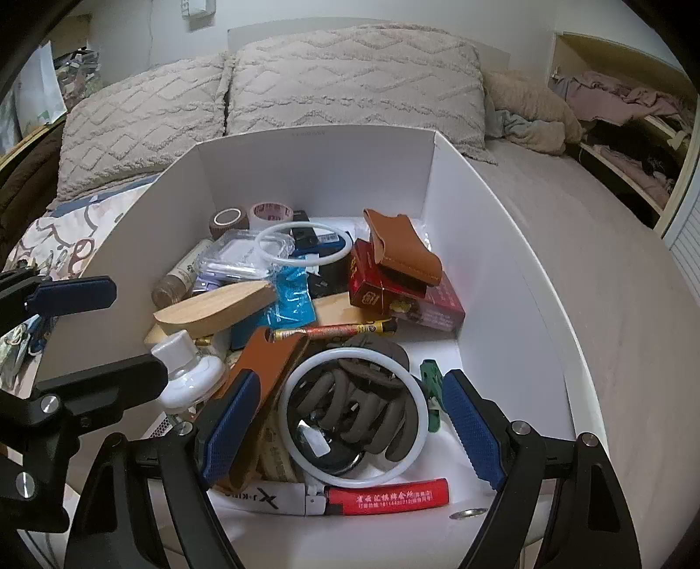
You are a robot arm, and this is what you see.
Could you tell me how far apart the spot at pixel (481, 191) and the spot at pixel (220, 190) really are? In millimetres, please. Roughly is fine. 271 mm
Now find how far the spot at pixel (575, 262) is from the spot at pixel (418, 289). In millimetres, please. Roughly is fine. 310 mm
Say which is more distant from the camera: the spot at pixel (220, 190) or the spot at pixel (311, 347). The spot at pixel (220, 190)
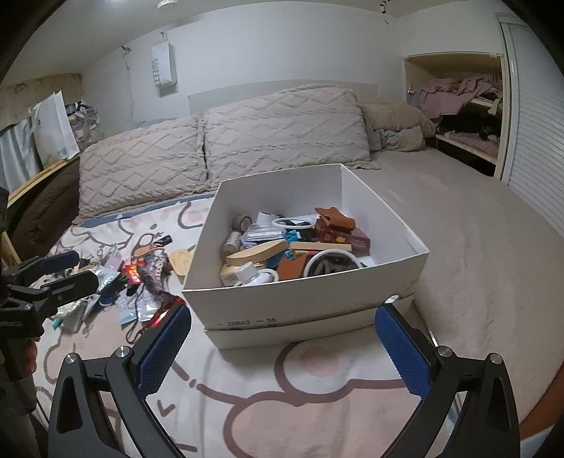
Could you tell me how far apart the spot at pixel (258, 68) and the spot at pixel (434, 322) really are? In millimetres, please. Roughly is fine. 1347 mm
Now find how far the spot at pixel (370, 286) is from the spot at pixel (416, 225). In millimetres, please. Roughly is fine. 322 mm
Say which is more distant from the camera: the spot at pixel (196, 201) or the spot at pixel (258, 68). The spot at pixel (258, 68)
